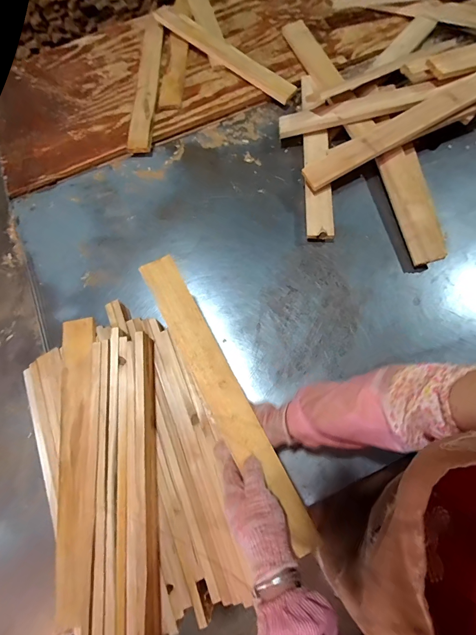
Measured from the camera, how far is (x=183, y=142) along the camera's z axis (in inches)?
31.40

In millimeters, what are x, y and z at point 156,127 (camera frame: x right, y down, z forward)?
(-211, -493, 788)

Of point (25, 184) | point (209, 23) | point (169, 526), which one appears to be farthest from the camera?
point (209, 23)

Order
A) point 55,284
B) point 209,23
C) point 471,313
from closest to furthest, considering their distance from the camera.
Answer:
point 471,313 < point 55,284 < point 209,23

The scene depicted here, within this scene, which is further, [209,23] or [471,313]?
[209,23]

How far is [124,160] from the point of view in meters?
0.79

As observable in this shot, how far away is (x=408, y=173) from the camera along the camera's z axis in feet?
2.27

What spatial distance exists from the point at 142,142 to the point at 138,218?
0.21 metres

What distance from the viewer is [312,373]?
0.61 metres

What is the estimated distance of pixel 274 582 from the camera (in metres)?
0.35

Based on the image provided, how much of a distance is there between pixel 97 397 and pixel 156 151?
641 mm

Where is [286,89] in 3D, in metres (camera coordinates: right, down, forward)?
(0.129, -0.603, 0.801)

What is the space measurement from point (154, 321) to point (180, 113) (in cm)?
58.1

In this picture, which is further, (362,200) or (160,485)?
(362,200)

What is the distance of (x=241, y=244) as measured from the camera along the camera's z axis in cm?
71.8

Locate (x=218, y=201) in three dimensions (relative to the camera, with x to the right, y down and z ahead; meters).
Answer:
(-0.049, -0.288, 0.752)

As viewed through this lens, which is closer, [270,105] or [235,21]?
[270,105]

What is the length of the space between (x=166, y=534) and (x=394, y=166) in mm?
868

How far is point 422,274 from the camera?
65.6 cm

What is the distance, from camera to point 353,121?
719mm

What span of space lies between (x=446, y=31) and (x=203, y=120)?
687 millimetres

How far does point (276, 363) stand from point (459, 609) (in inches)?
17.81

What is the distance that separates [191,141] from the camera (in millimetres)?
799
